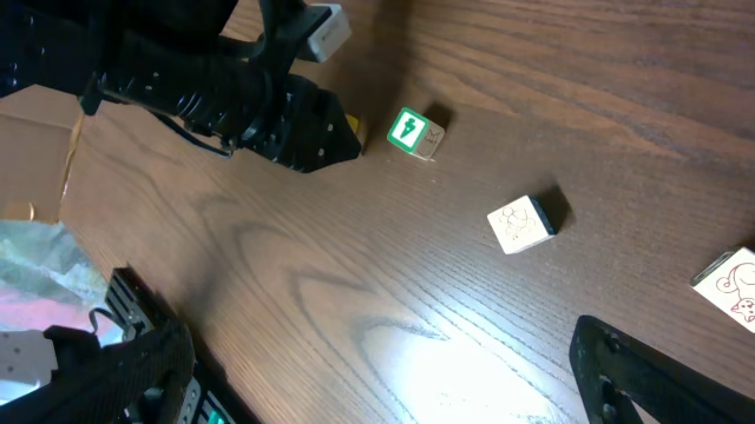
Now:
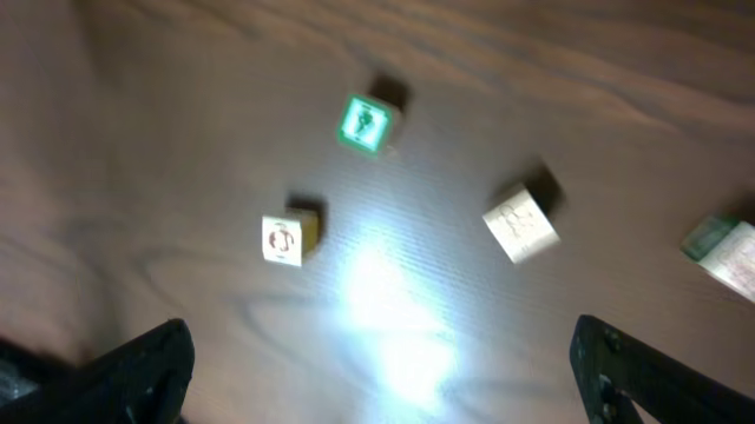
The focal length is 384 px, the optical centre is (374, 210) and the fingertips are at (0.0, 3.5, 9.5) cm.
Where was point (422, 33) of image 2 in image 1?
[470, 71]
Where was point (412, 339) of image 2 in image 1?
[415, 331]
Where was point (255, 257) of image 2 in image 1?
[315, 238]
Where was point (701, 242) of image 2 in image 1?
[705, 270]
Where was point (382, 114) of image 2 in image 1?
[423, 125]
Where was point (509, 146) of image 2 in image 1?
[526, 162]
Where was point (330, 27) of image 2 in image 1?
[407, 66]
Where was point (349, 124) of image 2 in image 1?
[397, 130]
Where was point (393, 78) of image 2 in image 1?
[443, 104]
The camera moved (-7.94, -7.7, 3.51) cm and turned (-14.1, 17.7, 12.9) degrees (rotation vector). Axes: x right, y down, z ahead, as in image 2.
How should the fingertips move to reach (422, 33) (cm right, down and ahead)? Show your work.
Same point in image 1: (470, 71)
Lens distortion: small
With the camera's turn undone = (470, 71) rotated by (14.1, -17.7, -12.9) degrees = (306, -52)
Parallax in x = 306 − 422 = -116 px
Pixels from centre = 306 − 374 = -68 px
Depth = (focal length × move right − pixels from centre × move ahead) / parallax = (384 × (-7.94) − (-68) × 3.51) / (-116) = (-3048.96 − (-238.68)) / (-116) = -2810.28 / (-116) = 24.2 cm
Right of the camera = (x − centre x) × depth / focal length = (422 − 374) × 24.2 / 384 = 3.0 cm
Down from the camera = (y − centre y) × depth / focal length = (33 − 210) × 24.2 / 384 = -11.2 cm
From the fingertips = (right, down, depth) − fingertips = (3.0, -11.2, 24.2) − (0.0, 3.5, 9.5) = (3.0, -14.7, 14.7) cm
Would the fingertips close on that exact spot? no
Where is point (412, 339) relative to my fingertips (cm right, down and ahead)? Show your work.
Same point in image 1: (415, 331)
Lens distortion: small
With the camera's turn undone = (415, 331) rotated by (14.1, -17.7, -12.9) degrees = (311, 235)
Parallax in y = 235 − 339 = -104 px
Pixels from centre = 235 − 210 = 25 px
Depth = (focal length × move down − pixels from centre × move ahead) / parallax = (384 × (-7.7) − 25 × 3.51) / (-104) = (-2956.8 − 87.75) / (-104) = -3044.55 / (-104) = 29.3 cm
Right of the camera = (x − centre x) × depth / focal length = (412 − 374) × 29.3 / 384 = 2.9 cm
Down from the camera = (y − centre y) × depth / focal length = (339 − 210) × 29.3 / 384 = 9.8 cm
From the fingertips = (right, down, depth) − fingertips = (2.9, 9.8, 29.3) − (0.0, 3.5, 9.5) = (2.9, 6.3, 19.8) cm
Would the fingertips close on that exact spot? no
